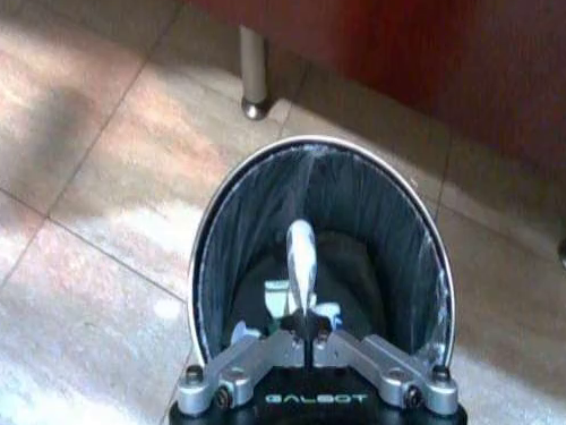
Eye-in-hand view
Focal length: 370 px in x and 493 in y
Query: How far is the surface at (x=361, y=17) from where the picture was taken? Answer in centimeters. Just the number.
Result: 44.7
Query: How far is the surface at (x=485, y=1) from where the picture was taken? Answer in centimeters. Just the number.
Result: 37.3
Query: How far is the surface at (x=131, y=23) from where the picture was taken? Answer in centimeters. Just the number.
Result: 79.9
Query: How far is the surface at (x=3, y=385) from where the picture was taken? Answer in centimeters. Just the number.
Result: 53.3
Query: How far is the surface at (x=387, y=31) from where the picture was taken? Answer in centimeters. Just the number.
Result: 44.3
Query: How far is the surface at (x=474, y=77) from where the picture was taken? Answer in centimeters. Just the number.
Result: 43.4
